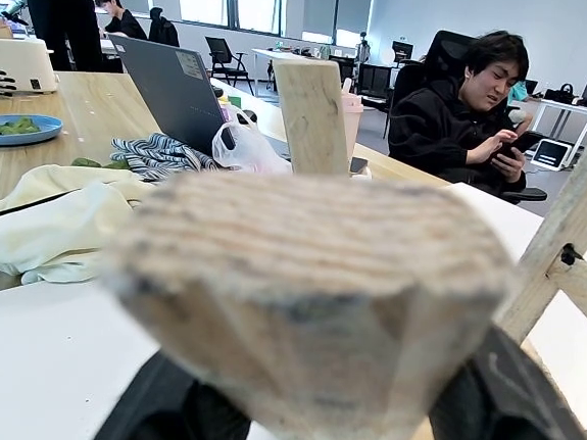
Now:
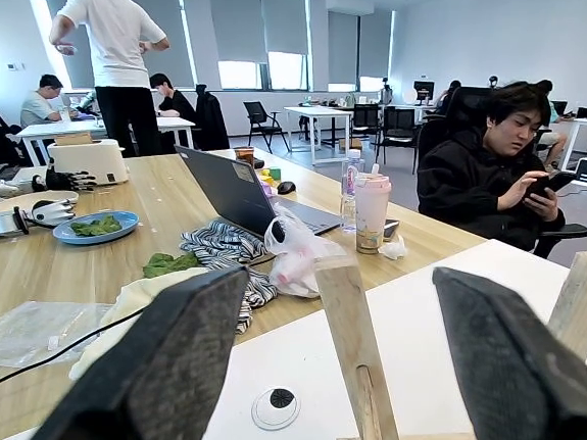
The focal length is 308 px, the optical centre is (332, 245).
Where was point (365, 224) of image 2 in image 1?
hidden
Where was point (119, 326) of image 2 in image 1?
[18, 213]
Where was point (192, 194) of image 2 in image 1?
[133, 110]
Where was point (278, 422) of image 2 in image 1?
hidden
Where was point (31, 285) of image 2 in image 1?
out of view
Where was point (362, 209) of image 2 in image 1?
hidden
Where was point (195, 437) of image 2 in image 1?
on the gripper
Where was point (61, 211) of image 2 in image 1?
out of view
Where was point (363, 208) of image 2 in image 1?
hidden
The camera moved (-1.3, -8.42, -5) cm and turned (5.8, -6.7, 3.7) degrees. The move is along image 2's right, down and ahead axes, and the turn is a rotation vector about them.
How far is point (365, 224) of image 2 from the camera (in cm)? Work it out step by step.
Same point in image 1: hidden, so can't triangulate
Depth by eye ~ 69.5 cm
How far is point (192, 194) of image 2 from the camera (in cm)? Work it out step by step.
Same point in image 1: (133, 110)
Lens distortion: small
Corrected for the turn = (133, 110) rotated by (-5.8, 6.7, -3.7) degrees = (180, 164)
Parallax in y = 164 - 194 = -30 px
Pixels from centre = 164 - 245 = -81 px
Depth = (focal length * move down - pixels from centre * move ahead) / parallax = (308 * (-8.42) - (-81) * (-5)) / (-30) = (-2593.36 - 405) / (-30) = -2998.36 / (-30) = 99.9 cm
